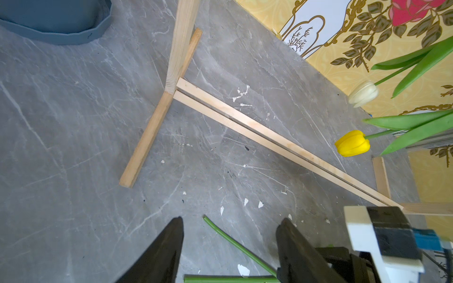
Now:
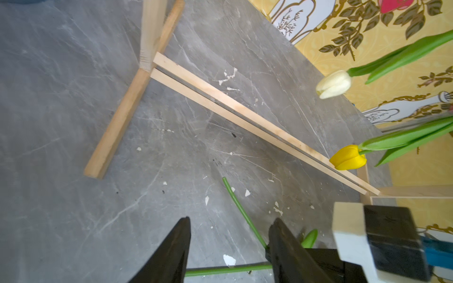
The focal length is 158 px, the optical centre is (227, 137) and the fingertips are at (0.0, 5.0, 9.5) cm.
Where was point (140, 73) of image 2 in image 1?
[165, 95]
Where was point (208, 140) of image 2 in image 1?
[223, 154]
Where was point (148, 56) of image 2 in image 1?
[173, 81]
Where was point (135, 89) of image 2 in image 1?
[160, 109]
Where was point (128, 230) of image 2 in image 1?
[153, 234]
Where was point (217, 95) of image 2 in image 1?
[231, 112]
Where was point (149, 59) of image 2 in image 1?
[173, 84]
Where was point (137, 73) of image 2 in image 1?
[163, 96]
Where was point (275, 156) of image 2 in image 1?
[288, 169]
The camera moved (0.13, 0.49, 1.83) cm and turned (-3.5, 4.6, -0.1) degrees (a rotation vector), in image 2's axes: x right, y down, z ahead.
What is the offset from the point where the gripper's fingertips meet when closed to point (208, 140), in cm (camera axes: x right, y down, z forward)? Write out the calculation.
Match in image 1: (223, 154)
Lens distortion: small
Corrected for the turn = (223, 154) rotated by (3.5, -4.6, 0.1) degrees = (210, 144)
Parallax in y = 144 - 140 = 4 px, too small to triangulate
Depth by eye ≈ 24.1 cm
Right of the camera = (x - centre x) * depth / focal length = (208 - 227) * 24.1 / 158 = -2.9 cm
Down from the camera = (y - centre y) * depth / focal length = (140 - 137) * 24.1 / 158 = 0.5 cm
From the fingertips = (right, down, depth) - fingertips = (-2.9, 0.5, 24.1) - (0.0, 5.0, 9.5) = (-2.9, -4.5, 14.6) cm
Between the fingers? no
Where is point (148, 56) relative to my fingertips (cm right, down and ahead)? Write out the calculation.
Match in image 1: (173, 81)
Lens distortion: small
Corrected for the turn = (173, 81) rotated by (3.5, -4.6, 0.1) degrees = (157, 68)
Parallax in y = 68 - 56 = 12 px
Pixels from centre = 68 - 137 = -69 px
Depth = (focal length * move down - pixels from centre * move ahead) / parallax = (158 * 0.49 - (-69) * 1.83) / 12 = (77.42 - (-126.27)) / 12 = 203.69 / 12 = 17.0 cm
Right of the camera ≈ -8.4 cm
Down from the camera ≈ -8.1 cm
From the fingertips = (right, down, depth) - fingertips = (-8.4, -8.1, 17.0) - (0.0, 5.0, 9.5) = (-8.4, -13.1, 7.5) cm
Between the fingers? no
